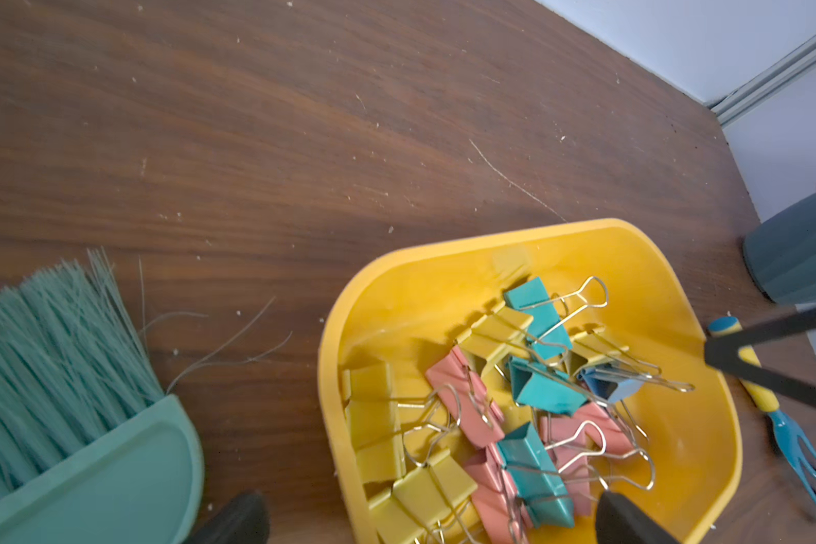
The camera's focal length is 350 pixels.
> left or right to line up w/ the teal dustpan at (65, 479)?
left
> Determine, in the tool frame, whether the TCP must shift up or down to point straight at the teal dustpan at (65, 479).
down
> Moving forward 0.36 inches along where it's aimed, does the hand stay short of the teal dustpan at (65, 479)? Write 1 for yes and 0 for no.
1
